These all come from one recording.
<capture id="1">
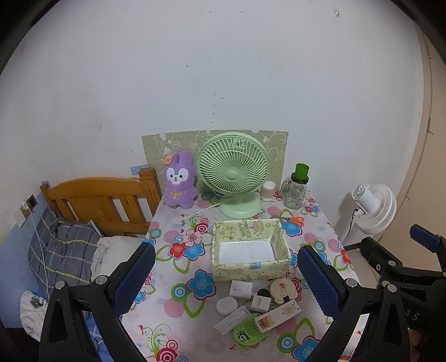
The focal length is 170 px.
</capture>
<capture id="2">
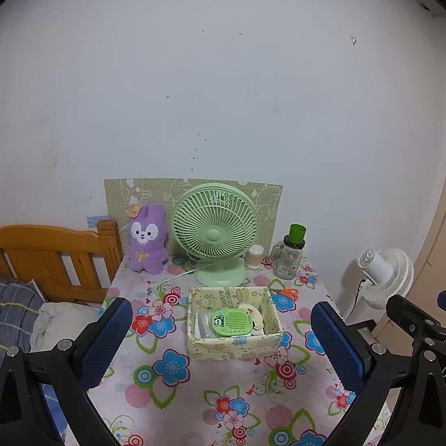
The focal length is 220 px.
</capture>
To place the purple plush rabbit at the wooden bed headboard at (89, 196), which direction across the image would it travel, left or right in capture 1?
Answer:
left
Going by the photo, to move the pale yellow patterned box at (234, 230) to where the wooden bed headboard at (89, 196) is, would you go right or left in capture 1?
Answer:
left
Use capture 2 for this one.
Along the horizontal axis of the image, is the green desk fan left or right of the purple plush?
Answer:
right
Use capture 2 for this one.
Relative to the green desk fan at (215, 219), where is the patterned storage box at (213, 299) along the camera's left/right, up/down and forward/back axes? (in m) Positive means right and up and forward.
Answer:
[-0.006, -0.193, 0.034]
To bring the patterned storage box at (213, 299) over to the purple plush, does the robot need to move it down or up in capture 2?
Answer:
up
